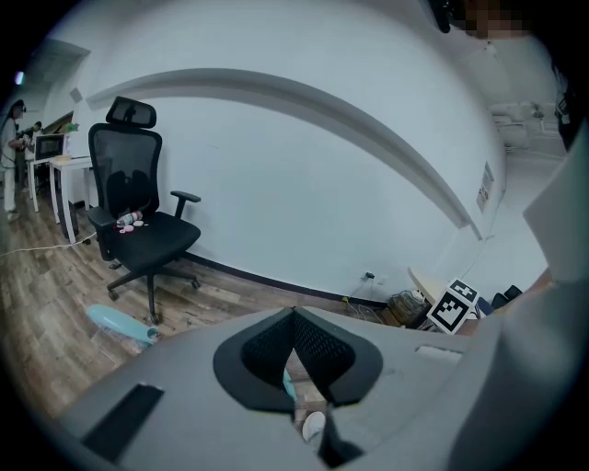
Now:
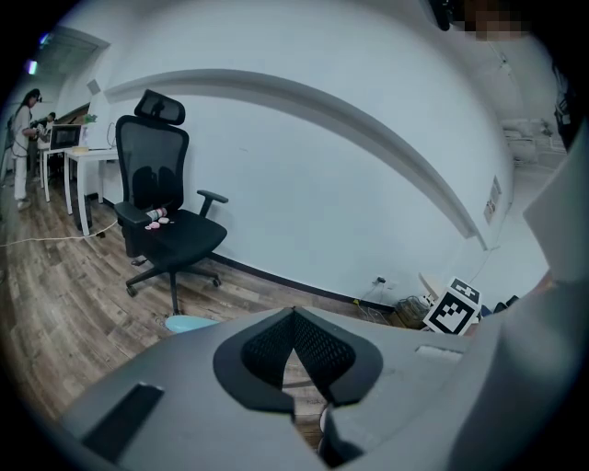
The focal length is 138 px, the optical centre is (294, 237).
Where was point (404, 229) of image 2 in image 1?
[391, 221]
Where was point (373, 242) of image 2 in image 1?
[357, 236]
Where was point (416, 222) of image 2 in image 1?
[403, 212]
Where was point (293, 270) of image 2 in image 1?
[275, 269]
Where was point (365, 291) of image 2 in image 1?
[354, 287]
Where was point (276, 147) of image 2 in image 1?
[247, 142]
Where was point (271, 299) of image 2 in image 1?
[252, 300]
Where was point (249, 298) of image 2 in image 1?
[229, 299]
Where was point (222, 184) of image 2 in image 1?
[198, 185]
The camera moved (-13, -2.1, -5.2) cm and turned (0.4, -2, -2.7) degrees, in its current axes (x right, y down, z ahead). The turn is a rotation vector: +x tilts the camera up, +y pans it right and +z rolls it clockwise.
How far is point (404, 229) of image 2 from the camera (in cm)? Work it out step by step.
Match in image 1: (391, 221)
Lens distortion: too large to triangulate
Estimated depth ~ 106.2 cm
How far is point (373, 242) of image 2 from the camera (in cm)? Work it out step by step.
Match in image 1: (357, 236)
Lens distortion: too large to triangulate
Estimated depth ~ 111.9 cm
